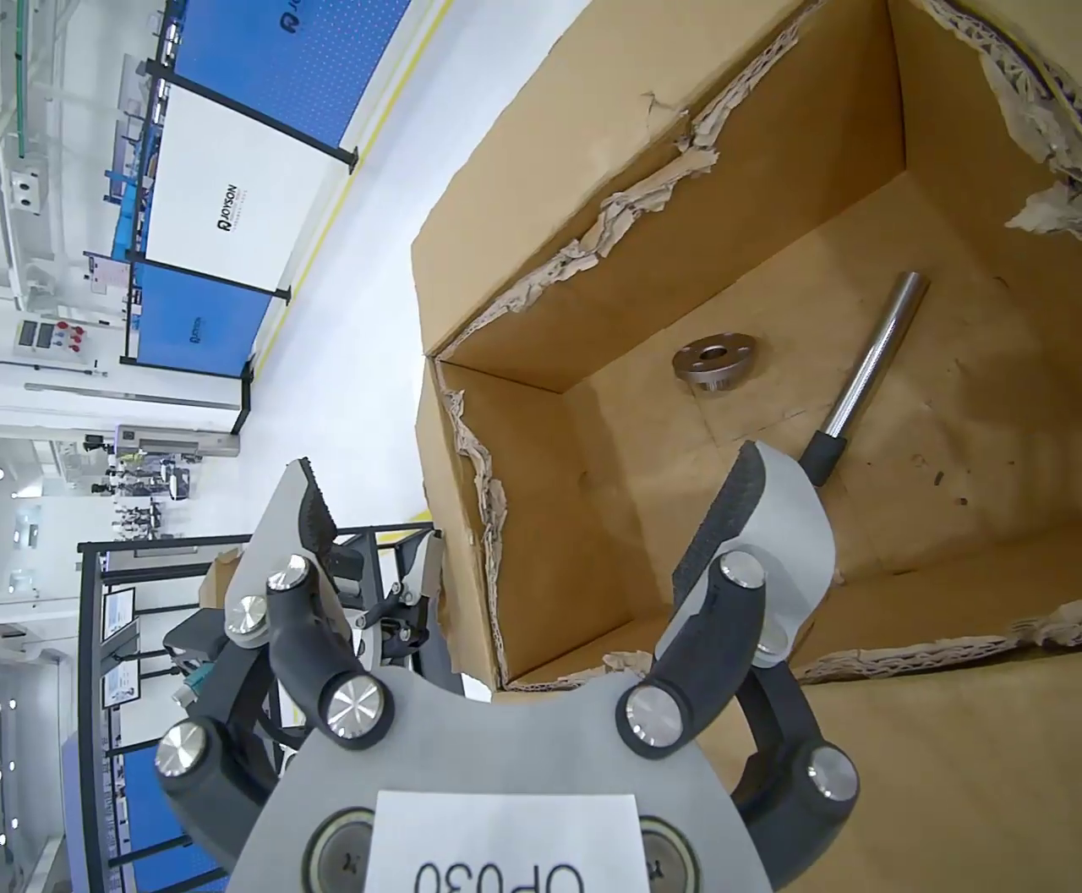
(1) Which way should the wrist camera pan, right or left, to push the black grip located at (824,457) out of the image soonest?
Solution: left
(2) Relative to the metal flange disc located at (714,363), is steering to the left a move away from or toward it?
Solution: away from
